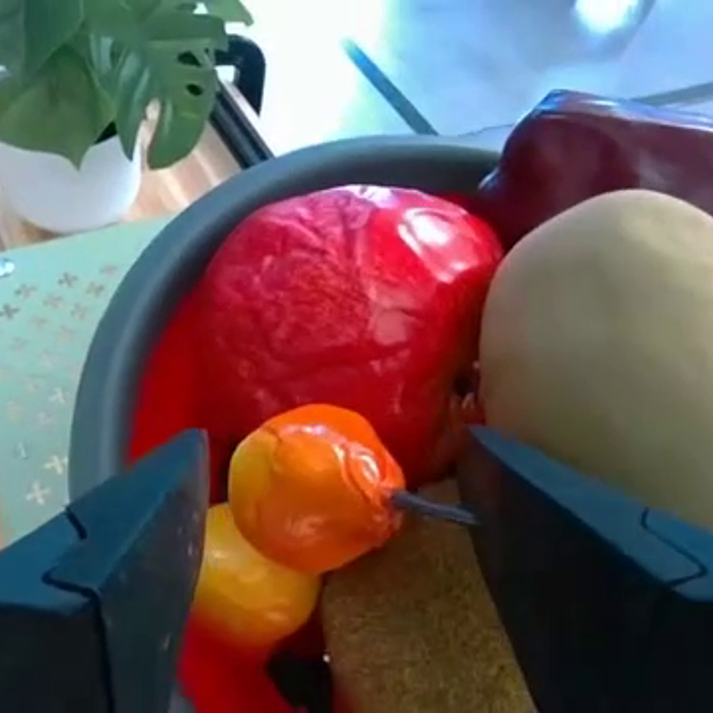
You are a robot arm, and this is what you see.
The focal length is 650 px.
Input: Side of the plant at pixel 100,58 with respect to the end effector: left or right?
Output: Left.
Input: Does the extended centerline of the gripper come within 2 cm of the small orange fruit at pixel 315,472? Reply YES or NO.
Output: YES.
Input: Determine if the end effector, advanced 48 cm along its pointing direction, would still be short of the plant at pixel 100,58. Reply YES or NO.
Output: NO.
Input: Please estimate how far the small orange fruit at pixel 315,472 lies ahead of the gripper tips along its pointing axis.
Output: Roughly 0.6 cm.
